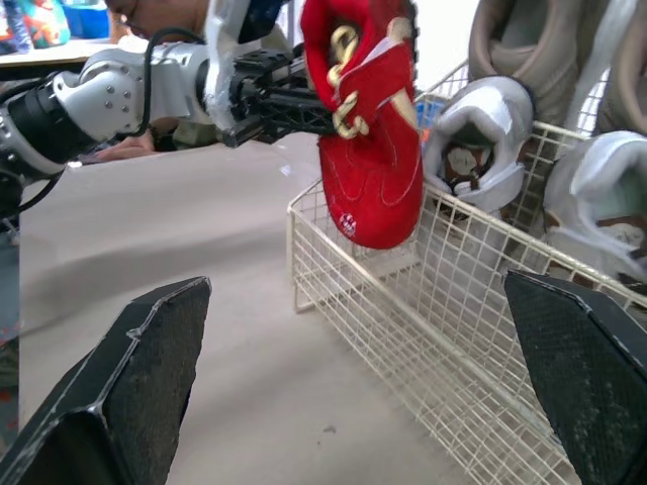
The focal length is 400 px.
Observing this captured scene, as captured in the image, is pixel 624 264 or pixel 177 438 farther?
pixel 624 264

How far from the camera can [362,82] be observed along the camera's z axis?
0.200 meters

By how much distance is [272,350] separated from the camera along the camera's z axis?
309 millimetres

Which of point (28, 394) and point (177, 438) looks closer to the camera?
point (177, 438)

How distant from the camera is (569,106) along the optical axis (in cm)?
24.6

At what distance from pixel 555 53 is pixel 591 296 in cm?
22.2

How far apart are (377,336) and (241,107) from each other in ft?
0.672

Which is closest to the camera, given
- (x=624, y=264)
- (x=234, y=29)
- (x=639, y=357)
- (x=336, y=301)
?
(x=639, y=357)

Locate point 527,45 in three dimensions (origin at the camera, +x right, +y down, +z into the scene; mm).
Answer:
(134, -131, 255)

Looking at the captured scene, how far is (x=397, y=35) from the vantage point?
19.3 cm

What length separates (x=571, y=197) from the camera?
18.7cm

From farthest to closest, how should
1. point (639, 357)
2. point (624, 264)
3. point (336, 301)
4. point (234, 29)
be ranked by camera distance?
point (336, 301) > point (234, 29) > point (624, 264) > point (639, 357)

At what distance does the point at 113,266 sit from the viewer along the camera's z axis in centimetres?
39.2

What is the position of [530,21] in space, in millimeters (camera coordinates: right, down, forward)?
(141, -151, 263)

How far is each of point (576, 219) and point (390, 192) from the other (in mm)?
95

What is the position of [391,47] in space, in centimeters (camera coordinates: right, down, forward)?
(3.4, -9.6, 19.2)

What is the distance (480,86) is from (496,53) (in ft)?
0.228

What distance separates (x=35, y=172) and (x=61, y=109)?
5.9cm

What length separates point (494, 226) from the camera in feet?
0.723

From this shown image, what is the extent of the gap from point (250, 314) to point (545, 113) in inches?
10.48

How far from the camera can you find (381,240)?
24.4cm

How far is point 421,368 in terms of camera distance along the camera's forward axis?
296mm

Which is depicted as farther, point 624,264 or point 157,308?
point 624,264
